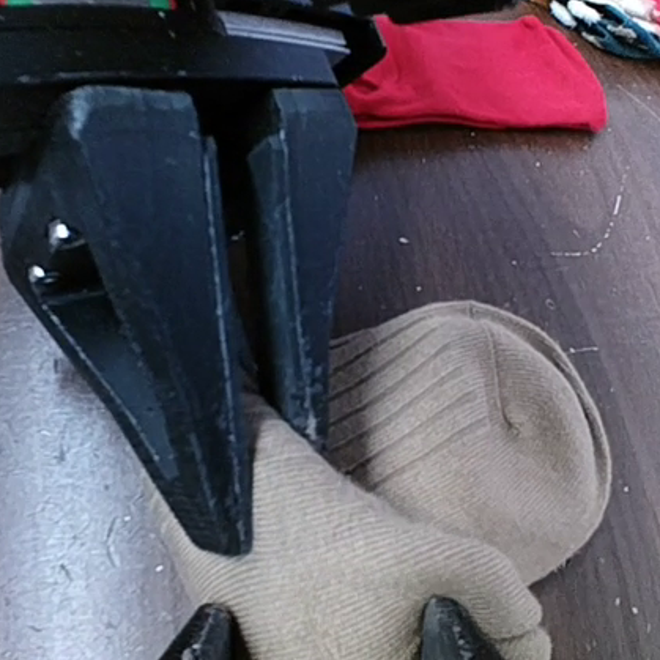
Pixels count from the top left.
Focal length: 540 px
I need to move sideways to line up with the tan-brown sock at [465, 419], and the move is 32 mm right.
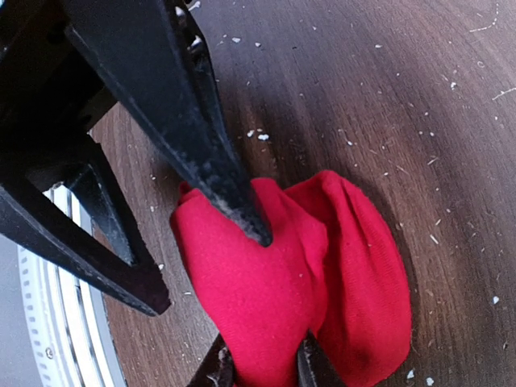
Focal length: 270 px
I need to move sideways to line up with the bright red knit sock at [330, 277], and the move is 23 mm right.
